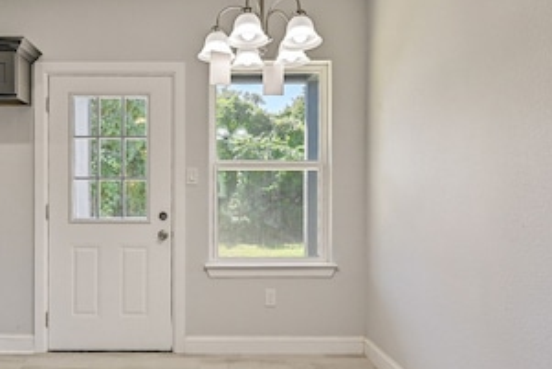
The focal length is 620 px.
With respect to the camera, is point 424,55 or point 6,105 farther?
point 6,105

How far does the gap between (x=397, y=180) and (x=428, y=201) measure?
53 centimetres

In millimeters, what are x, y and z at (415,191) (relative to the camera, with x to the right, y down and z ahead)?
(767, 50, 3571)

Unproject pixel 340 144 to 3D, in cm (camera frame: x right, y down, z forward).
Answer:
(45, -28, 458)

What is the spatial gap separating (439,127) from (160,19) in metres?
2.24

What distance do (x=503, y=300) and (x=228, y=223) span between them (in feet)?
7.76

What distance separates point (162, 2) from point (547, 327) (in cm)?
336

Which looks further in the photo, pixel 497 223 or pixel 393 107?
pixel 393 107

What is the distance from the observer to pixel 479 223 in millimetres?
2773

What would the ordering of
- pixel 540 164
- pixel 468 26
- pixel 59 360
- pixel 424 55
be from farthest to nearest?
pixel 59 360
pixel 424 55
pixel 468 26
pixel 540 164

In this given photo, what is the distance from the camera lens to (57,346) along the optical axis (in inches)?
168

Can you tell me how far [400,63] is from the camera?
3.86m

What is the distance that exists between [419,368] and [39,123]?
300cm

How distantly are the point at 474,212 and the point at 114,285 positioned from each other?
103 inches

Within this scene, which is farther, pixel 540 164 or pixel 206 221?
pixel 206 221

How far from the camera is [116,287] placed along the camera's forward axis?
4.35 metres

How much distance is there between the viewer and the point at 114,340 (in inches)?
171

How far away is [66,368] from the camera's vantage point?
392 cm

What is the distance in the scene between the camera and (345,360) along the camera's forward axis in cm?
434

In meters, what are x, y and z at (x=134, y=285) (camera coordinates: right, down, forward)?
(-1.04, 0.74, 4.37)

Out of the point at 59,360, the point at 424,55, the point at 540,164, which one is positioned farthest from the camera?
the point at 59,360

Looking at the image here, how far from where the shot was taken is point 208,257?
446cm

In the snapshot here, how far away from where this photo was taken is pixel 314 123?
465 centimetres
